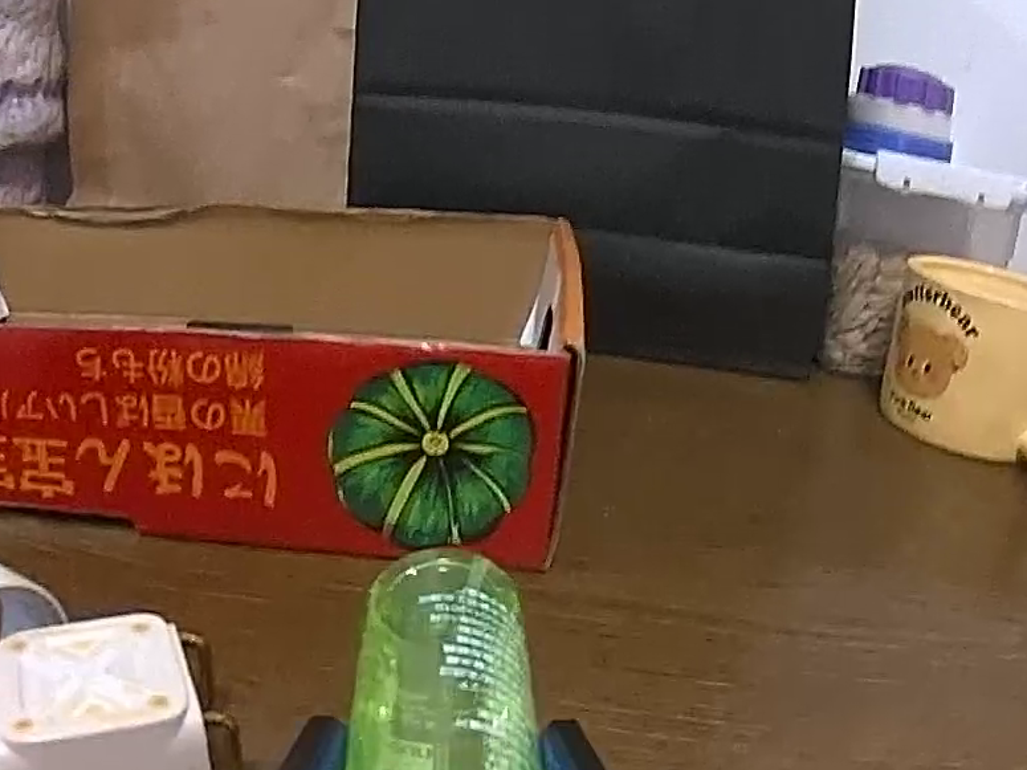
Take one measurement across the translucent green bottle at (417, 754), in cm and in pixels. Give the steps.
Actual span ≈ 2.5 cm
Edges: (349, 757), (537, 751)
Span in the image = √((537 − 349)² + (757 − 751)²) = 188 px
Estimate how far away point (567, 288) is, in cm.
32.8
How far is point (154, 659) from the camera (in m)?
0.194
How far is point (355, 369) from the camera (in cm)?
26.9
